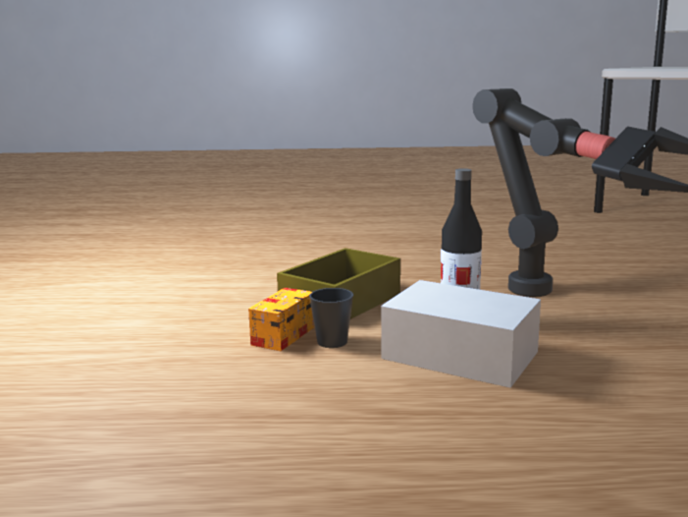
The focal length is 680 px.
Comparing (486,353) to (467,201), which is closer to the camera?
(486,353)

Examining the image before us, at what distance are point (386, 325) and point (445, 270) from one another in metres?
0.196

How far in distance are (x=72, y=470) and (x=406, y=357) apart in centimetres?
53.7

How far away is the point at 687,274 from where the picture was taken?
1.592 metres

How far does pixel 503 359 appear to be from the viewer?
1.062 metres

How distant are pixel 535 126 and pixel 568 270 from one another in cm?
41.9

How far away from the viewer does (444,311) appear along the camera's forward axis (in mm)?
1124

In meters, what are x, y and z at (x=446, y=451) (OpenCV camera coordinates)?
(0.135, 0.255, 0.903)

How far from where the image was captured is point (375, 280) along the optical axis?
1.414 m

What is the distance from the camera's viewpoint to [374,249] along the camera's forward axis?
6.099 ft

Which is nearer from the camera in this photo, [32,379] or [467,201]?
[32,379]

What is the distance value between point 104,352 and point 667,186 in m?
1.033

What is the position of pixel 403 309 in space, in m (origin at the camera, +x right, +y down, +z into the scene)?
(0.100, 0.084, 1.136)

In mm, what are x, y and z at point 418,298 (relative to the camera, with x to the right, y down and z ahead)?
(130, 69, 1185)

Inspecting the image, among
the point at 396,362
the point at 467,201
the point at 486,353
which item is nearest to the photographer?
the point at 486,353

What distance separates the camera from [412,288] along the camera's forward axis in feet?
4.056

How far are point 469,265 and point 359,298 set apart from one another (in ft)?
0.791

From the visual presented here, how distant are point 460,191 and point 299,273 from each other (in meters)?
0.395

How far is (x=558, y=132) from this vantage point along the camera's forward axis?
135.0 centimetres

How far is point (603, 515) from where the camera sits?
771 mm

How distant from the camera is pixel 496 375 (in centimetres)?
107.6

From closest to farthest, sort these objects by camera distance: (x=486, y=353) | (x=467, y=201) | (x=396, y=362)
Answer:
(x=486, y=353) < (x=396, y=362) < (x=467, y=201)
